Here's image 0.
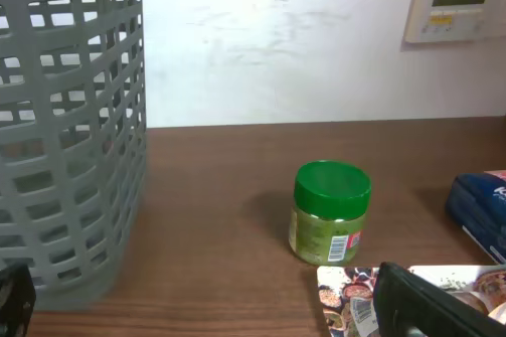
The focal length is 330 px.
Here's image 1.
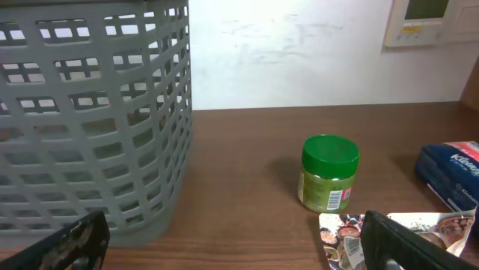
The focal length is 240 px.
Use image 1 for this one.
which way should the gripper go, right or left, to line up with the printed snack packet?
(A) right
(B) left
(A)
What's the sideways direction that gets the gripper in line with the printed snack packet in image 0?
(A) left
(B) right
(B)
